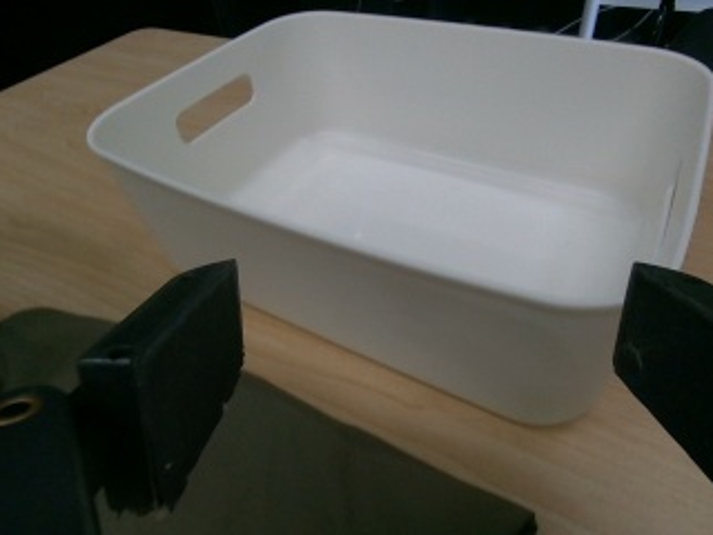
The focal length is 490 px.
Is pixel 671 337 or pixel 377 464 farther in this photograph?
pixel 377 464

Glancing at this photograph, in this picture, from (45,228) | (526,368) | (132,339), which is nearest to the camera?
(132,339)

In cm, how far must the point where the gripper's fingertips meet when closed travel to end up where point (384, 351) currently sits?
11.5

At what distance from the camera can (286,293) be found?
23.0 centimetres

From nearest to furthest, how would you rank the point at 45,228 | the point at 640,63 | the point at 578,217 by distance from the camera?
the point at 640,63, the point at 578,217, the point at 45,228

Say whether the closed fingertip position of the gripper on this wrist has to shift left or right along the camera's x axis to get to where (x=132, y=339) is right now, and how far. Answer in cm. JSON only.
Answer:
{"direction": "left", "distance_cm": 4.5}

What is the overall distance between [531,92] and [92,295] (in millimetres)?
298

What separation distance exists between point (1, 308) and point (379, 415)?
244 mm

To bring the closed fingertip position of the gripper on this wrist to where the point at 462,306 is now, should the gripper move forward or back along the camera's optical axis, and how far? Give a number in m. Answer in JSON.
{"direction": "forward", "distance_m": 0.049}

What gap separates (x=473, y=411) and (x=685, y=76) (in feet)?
0.65

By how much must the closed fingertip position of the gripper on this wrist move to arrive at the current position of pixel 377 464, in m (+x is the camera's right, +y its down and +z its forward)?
(-0.006, 0.069, 0.074)

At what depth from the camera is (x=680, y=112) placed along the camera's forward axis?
0.787ft

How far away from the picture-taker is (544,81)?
0.29 m

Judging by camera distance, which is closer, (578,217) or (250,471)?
(250,471)

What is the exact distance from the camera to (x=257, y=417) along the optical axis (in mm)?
208

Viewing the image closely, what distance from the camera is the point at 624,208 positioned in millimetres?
296

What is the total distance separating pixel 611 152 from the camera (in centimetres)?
28.8

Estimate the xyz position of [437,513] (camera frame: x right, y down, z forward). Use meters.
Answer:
(0.029, 0.086, 0.167)

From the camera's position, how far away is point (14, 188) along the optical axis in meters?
0.40

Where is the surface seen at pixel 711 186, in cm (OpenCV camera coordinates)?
(23.8, -5.4, 31.0)

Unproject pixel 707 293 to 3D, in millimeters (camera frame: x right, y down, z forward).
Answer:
(57, 4, 76)

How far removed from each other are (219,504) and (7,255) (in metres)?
0.26

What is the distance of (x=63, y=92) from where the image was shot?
0.53 metres

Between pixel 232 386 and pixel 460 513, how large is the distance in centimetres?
11.5

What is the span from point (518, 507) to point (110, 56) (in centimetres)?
65.3

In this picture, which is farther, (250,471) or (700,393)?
(250,471)

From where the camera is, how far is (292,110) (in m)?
0.37
